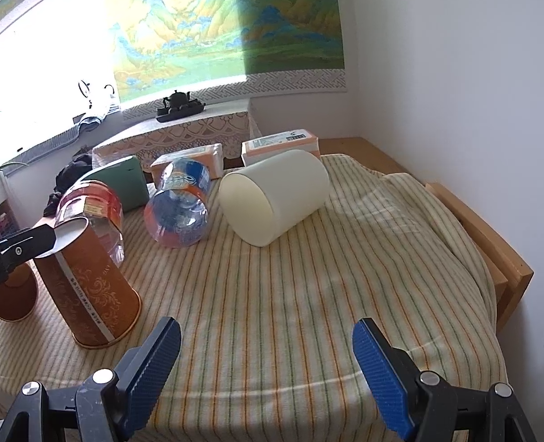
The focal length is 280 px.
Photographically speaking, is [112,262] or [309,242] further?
[309,242]

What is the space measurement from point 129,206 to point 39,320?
20.9 cm

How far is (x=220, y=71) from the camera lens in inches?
59.53

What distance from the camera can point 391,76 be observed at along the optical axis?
1147mm

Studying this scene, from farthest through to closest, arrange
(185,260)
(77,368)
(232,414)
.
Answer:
1. (185,260)
2. (77,368)
3. (232,414)

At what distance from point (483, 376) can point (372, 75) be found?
160.8cm

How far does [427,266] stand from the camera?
20.3 cm

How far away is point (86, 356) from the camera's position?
160 mm

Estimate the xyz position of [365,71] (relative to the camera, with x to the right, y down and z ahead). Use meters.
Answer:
(0.560, -0.909, 1.418)

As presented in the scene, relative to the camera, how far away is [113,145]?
1008 mm

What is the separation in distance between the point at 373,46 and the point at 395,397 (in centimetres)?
164.0

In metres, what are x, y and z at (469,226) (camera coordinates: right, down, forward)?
(0.268, 0.000, 0.307)

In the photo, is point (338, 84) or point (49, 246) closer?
point (49, 246)

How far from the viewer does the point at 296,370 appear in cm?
14.9

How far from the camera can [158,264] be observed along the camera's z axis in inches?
10.06

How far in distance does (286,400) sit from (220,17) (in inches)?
71.88

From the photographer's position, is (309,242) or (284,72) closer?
(309,242)

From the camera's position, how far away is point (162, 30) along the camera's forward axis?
1324 millimetres

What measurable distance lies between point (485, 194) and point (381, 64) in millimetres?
907

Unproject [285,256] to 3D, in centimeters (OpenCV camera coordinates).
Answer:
(1.2, 3.2, 24.8)

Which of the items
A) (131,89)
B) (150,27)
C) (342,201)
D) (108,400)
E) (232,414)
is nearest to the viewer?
(108,400)

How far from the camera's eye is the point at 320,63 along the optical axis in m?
1.518

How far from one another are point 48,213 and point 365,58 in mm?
2115
